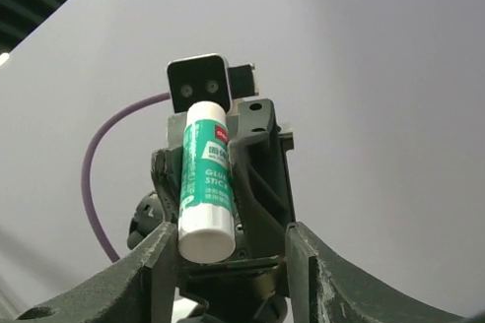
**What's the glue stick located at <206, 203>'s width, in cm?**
~1.7 cm

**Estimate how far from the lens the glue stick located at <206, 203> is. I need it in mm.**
~147 mm

